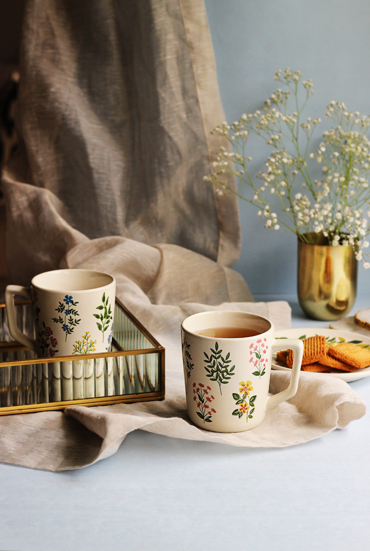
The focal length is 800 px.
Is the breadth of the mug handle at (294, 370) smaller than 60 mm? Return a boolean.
true

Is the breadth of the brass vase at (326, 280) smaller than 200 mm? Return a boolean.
true

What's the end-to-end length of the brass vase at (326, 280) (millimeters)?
125 mm

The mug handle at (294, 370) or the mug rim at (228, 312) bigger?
the mug rim

